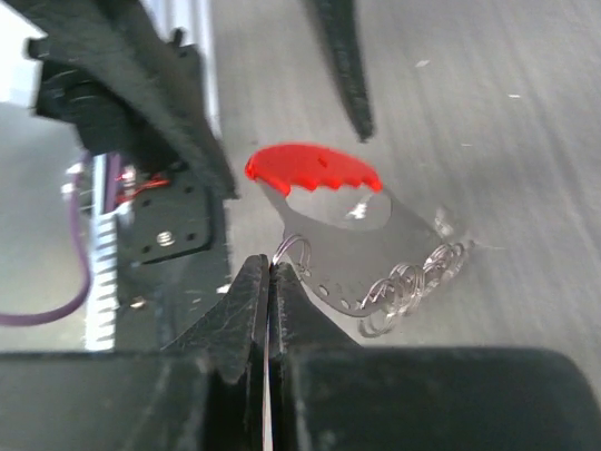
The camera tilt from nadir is 28 degrees.
